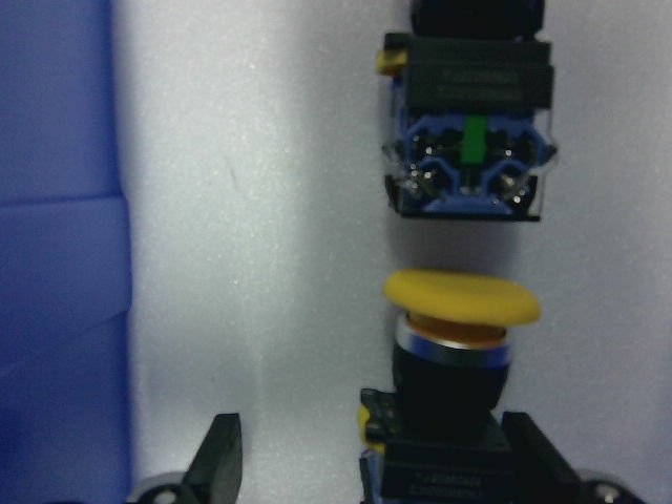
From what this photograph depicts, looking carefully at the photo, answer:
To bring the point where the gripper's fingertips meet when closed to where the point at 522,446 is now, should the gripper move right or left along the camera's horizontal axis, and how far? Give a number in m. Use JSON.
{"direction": "right", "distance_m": 0.037}

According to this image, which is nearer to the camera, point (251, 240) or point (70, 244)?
point (70, 244)

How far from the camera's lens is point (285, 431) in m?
0.169

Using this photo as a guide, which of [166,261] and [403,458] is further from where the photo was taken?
[166,261]

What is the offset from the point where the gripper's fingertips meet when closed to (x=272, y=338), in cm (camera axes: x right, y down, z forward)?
(-3.5, -2.9, 0.5)

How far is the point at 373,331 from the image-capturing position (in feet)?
0.534

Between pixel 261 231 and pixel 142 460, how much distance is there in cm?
9.3

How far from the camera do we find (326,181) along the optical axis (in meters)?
0.156

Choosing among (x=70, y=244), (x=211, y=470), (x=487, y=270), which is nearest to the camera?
(x=211, y=470)

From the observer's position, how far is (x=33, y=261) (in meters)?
0.124

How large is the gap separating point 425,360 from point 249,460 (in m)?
0.082

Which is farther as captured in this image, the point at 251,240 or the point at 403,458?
the point at 251,240

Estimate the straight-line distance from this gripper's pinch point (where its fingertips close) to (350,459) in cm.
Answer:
1.8

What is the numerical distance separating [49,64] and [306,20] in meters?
0.073

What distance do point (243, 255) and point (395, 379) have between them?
64 millimetres

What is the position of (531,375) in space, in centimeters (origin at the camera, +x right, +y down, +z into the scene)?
(6.5, 4.2, 16.5)

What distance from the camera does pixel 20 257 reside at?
4.72 inches

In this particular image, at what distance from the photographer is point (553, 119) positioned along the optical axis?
15.4 centimetres

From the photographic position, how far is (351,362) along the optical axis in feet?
0.540

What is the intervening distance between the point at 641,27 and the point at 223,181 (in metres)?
0.139

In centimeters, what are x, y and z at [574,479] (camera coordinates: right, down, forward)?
(5.4, 5.3, 11.2)

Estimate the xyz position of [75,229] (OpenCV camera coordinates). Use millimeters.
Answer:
(-76, -6, 139)

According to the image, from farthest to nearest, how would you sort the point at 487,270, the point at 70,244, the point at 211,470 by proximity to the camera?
the point at 487,270, the point at 70,244, the point at 211,470

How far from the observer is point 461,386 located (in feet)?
0.410

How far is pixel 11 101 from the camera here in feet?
0.389

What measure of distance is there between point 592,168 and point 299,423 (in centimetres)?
12.9
